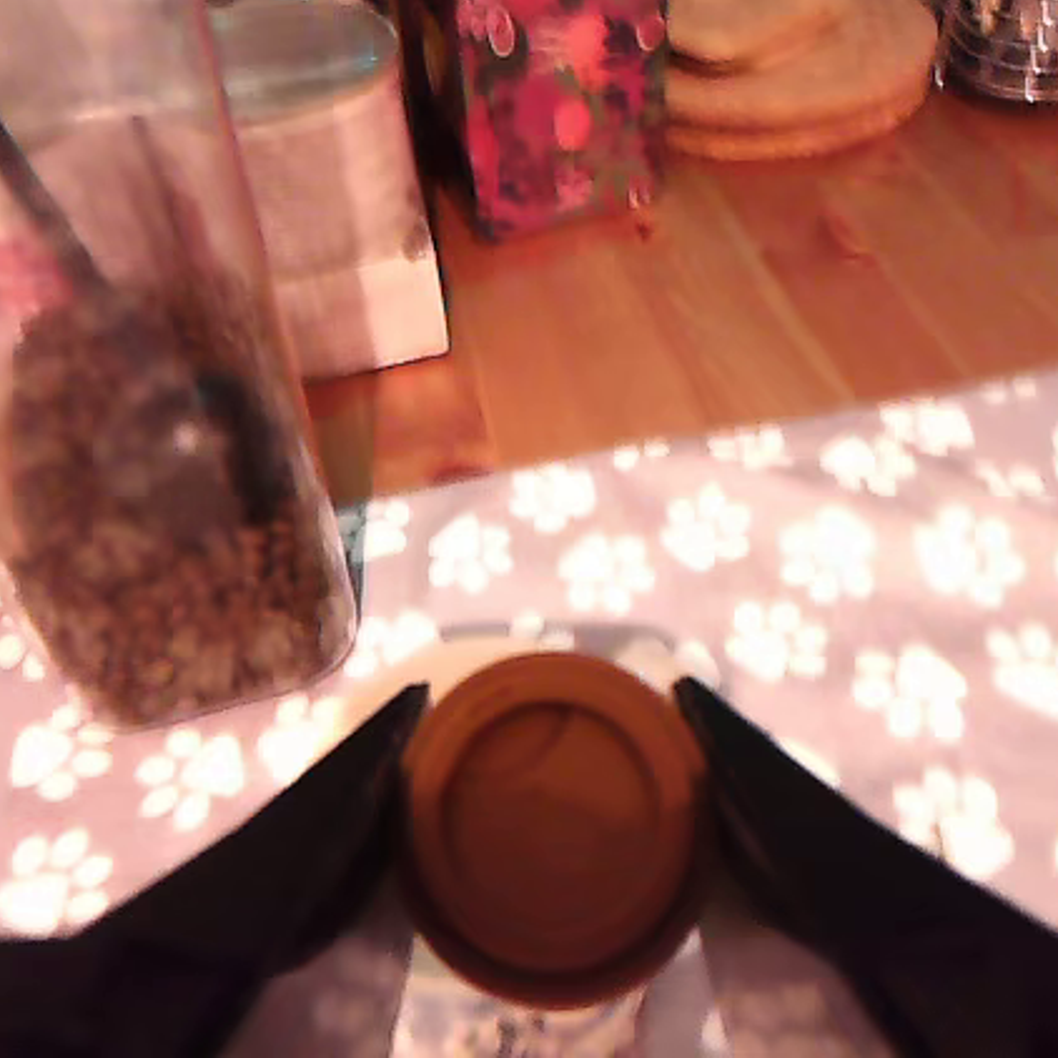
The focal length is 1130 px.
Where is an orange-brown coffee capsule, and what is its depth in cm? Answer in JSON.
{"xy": [552, 808], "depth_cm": 10.4}
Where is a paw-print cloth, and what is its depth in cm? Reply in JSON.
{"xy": [946, 607], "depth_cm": 35.6}
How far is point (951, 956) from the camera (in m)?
0.06
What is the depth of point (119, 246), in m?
0.25
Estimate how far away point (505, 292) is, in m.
0.51
